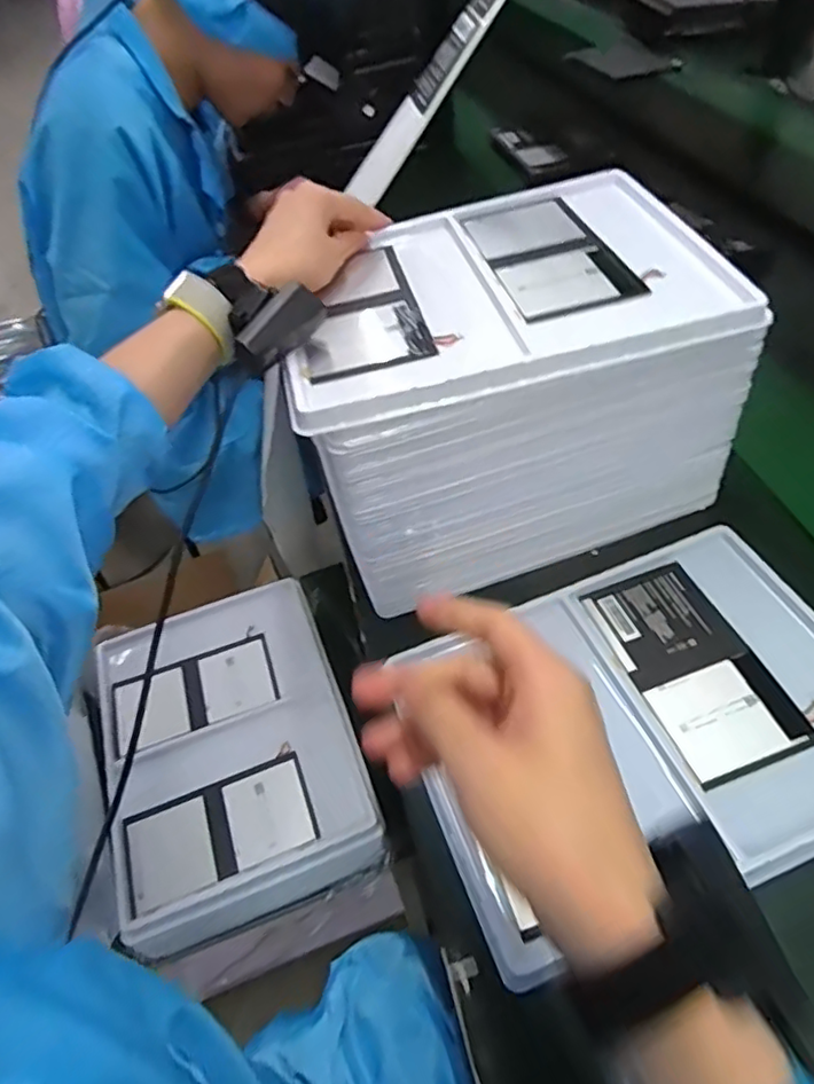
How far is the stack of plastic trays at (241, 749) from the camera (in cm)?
70.8
